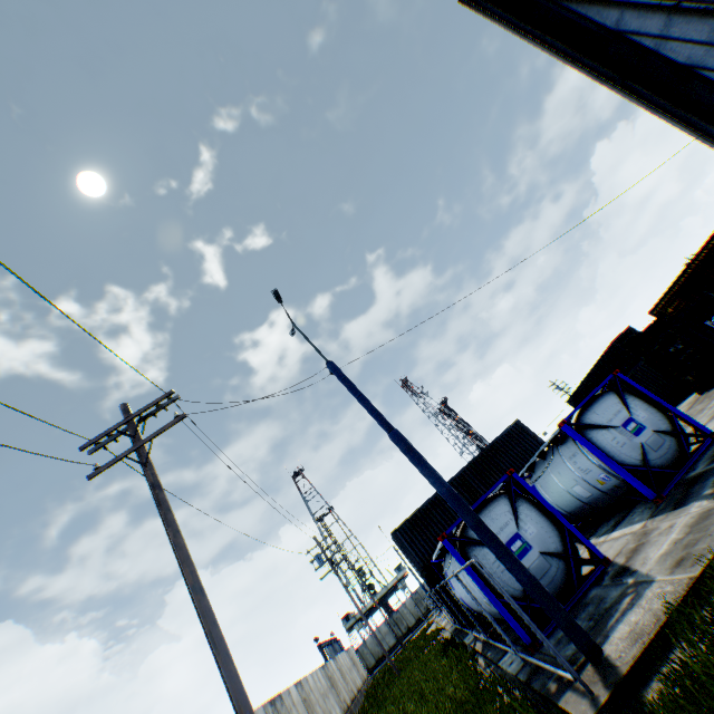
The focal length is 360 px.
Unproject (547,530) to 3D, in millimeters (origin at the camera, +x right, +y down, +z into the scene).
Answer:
(5116, 4666, 9602)

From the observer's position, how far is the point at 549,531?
9.59 m

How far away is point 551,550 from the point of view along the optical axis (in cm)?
930

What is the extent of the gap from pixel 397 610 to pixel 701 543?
5616cm

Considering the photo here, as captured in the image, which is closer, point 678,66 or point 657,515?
point 678,66

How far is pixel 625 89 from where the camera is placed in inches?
307

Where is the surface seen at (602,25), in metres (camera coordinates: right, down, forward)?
(5.35, -7.21, 7.76)

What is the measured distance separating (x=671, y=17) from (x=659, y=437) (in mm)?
10067

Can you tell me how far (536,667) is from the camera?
7363mm

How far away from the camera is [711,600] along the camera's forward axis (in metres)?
4.62

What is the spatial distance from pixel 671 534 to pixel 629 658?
3462mm

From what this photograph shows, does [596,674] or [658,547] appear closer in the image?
[596,674]

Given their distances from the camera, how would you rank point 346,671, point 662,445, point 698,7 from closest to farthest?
point 698,7, point 662,445, point 346,671

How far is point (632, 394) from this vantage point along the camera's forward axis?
1156cm

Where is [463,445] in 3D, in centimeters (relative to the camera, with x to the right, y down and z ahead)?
(2117, 1762, 7094)

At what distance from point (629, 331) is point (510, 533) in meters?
32.3

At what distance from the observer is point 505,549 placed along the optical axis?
675 centimetres

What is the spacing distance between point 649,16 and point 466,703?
1504 centimetres

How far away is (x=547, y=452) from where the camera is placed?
13.6 meters

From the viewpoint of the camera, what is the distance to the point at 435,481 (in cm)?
761

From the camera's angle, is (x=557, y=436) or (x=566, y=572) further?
(x=557, y=436)

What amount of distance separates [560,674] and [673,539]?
3.52 m

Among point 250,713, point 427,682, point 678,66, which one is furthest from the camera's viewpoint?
point 427,682
